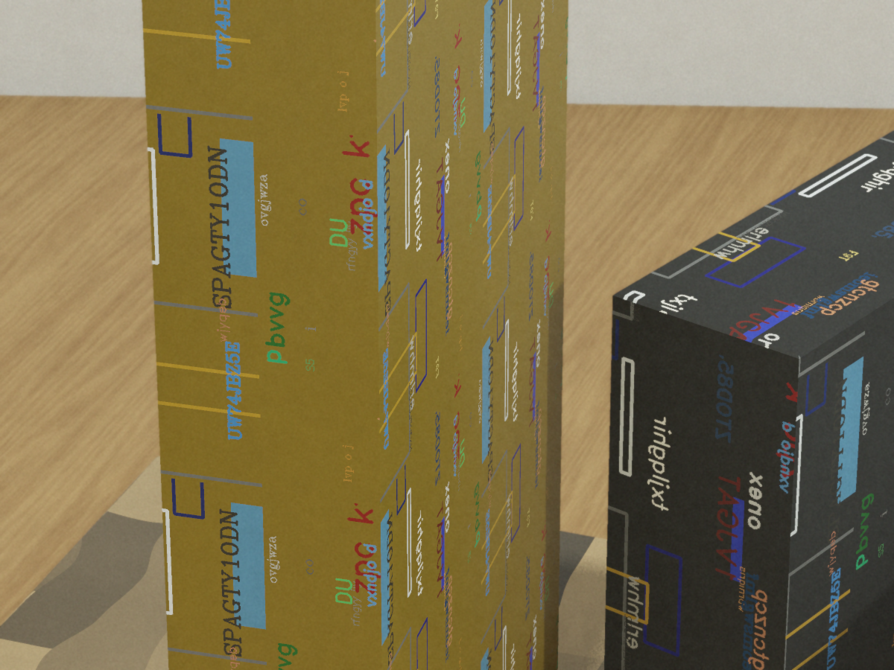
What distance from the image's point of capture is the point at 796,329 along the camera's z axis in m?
1.002

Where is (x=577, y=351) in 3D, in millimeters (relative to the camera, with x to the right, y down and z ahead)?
(108, 14, 3043)

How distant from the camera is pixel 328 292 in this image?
0.863 metres

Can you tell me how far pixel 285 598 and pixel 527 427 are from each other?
5.90 inches

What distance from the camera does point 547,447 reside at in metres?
1.066

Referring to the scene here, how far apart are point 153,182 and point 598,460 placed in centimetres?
202.7

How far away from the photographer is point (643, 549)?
1.050 metres

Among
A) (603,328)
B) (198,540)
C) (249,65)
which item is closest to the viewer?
(249,65)

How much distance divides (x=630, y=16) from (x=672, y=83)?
0.079m

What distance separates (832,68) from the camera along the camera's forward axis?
137.02 inches

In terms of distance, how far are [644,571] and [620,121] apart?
2.433m

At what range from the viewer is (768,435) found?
1.004m

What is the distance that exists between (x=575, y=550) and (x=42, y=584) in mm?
172

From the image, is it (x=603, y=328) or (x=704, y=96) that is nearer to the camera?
(x=603, y=328)

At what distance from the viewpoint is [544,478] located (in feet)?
3.498

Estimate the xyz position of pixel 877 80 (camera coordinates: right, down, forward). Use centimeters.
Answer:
(40.9, -24.2, 348.4)

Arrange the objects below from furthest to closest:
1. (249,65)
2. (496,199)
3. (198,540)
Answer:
(496,199) > (198,540) > (249,65)

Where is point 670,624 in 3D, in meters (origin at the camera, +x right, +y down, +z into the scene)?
(0.064, 0.083, 1.054)

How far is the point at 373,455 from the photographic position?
879mm

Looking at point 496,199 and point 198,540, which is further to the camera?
point 496,199

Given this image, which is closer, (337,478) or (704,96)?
(337,478)

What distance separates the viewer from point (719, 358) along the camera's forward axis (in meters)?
1.006
